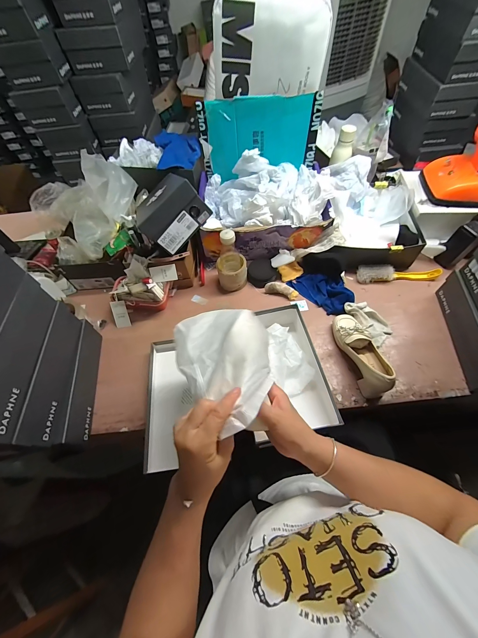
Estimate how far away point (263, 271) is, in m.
0.80
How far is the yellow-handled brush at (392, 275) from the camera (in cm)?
76.9
